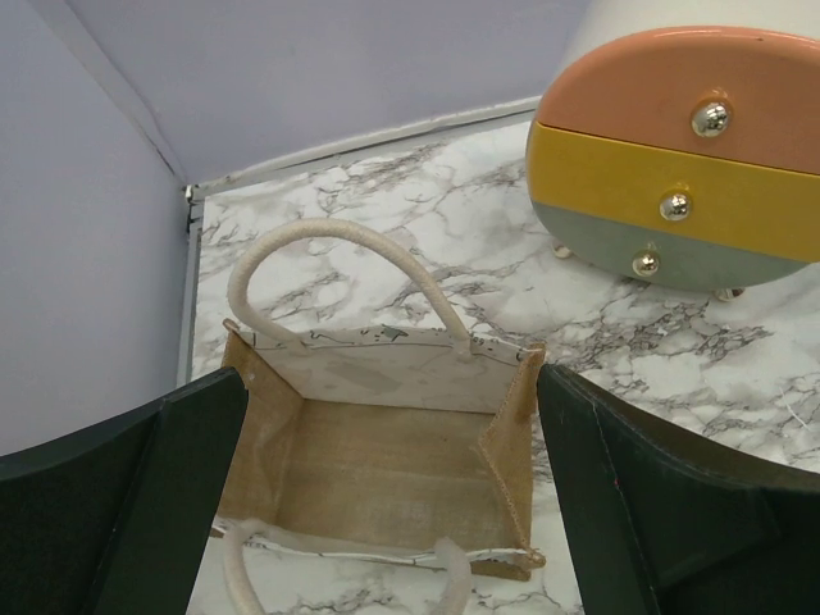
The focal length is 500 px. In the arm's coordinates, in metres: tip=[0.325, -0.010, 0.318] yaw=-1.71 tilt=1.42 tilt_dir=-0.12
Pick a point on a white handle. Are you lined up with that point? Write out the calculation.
White handle: at (317, 227)
Where the gripper would land if lowered vertically: (462, 527)
Error right in the image ≈ -0.047 m
Error up in the image ≈ 0.105 m
Image right, in the arm's axes = (cos(yaw), sin(yaw)) = (cos(-1.71), sin(-1.71)) = (-0.139, -0.990)
Image up, in the arm's axes = (-sin(yaw), cos(yaw)) = (0.990, -0.139)
Move = error right * image right + error up * image up = -0.047 * (-0.139, -0.990) + 0.105 * (0.990, -0.139) = (0.110, 0.032) m
New position = tip + move = (0.325, -0.010) + (0.110, 0.032) = (0.435, 0.022) m
Length of the move = sqrt(0.110^2 + 0.032^2) = 0.115 m
Lined up (within 0.02 m)? 0.115 >= 0.02, so no
